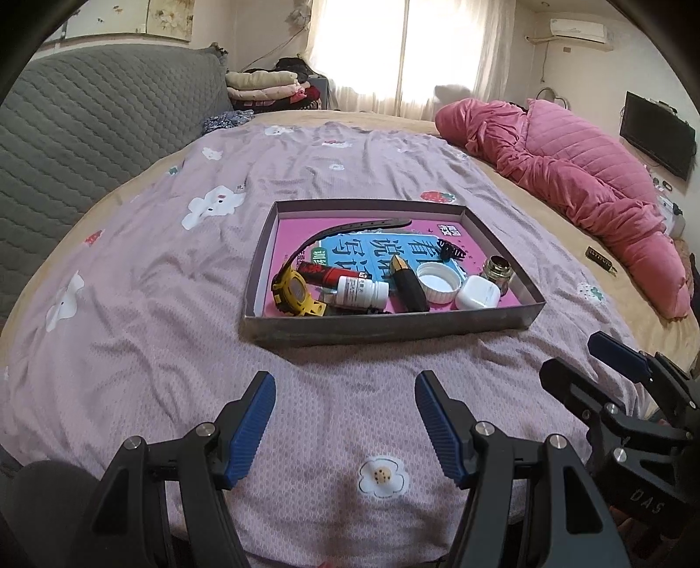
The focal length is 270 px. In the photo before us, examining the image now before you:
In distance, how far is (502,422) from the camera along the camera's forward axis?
183mm

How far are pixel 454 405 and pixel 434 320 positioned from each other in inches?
5.58

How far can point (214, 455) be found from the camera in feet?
0.212

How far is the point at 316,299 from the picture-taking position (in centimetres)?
26.1

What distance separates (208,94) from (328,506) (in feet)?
5.618

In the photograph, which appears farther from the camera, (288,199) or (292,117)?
(292,117)

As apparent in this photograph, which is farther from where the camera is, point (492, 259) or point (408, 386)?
point (492, 259)

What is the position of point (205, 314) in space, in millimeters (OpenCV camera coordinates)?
(-137, 8, 236)

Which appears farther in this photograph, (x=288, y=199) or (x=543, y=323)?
(x=288, y=199)

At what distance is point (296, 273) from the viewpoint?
23.8cm

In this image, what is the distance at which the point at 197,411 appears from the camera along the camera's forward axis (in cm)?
17.4

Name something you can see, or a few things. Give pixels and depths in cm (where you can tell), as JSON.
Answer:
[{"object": "small glass jar", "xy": [498, 272]}, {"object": "white earbud case", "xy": [477, 294], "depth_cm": 24.9}, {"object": "white cap", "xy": [438, 284], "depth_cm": 27.3}, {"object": "red lighter", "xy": [323, 273], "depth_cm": 27.5}, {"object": "shallow grey tray", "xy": [390, 329], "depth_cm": 22.4}, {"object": "white pill bottle", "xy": [361, 289], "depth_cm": 23.9}]

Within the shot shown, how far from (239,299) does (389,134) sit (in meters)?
0.879

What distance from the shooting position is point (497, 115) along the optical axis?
71.3cm

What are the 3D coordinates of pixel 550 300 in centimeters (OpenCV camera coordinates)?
(26.7, -0.7, 27.9)

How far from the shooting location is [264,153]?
0.602m

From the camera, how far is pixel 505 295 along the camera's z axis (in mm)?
281

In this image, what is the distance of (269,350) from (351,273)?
113 millimetres
